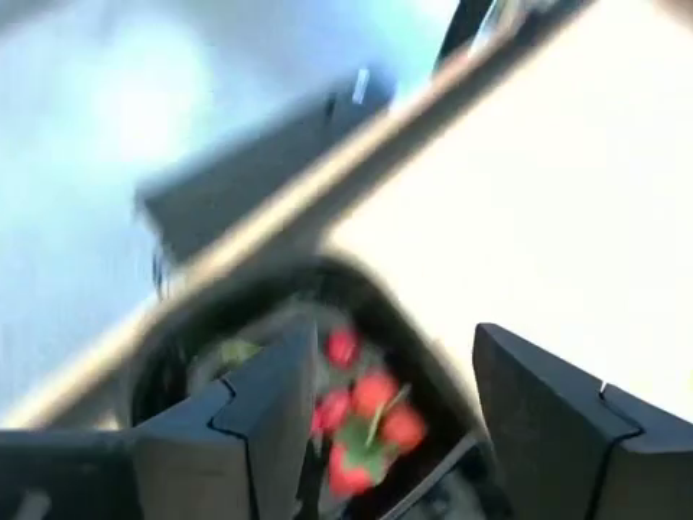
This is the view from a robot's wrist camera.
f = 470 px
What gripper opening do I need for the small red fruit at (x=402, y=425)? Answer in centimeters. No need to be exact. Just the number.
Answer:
2
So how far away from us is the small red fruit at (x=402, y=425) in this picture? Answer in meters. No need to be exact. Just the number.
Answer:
0.23
